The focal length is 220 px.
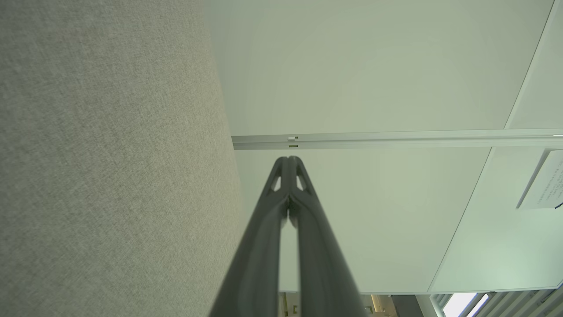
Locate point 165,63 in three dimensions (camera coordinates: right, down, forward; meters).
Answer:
(-0.128, -0.096, 0.231)

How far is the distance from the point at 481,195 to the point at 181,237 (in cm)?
110.1

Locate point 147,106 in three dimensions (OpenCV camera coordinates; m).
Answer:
(-0.130, -0.043, 0.203)

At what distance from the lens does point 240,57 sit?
66.9 centimetres

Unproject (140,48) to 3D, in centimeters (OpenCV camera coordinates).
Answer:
(-13.3, -9.6, 19.7)

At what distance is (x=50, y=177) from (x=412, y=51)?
2.559ft

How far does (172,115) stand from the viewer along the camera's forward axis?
9.49 inches

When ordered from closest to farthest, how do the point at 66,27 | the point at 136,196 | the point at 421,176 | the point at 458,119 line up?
the point at 66,27
the point at 136,196
the point at 458,119
the point at 421,176

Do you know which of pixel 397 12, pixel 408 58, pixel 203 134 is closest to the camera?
pixel 203 134

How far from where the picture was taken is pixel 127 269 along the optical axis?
177mm

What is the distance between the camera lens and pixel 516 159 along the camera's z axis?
0.756m

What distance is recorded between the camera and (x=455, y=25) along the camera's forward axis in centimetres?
57.4

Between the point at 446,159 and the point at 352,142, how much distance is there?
359 mm

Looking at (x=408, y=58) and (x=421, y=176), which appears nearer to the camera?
(x=408, y=58)

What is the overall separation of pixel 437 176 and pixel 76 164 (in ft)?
3.339

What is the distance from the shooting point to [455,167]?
2.635ft

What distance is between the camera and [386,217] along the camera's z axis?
3.119 feet

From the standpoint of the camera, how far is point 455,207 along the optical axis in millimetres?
895

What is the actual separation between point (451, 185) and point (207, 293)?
37.27 inches

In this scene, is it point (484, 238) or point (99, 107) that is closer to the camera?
point (99, 107)

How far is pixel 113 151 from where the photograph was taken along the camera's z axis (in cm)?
16.6

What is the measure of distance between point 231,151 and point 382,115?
0.535 m
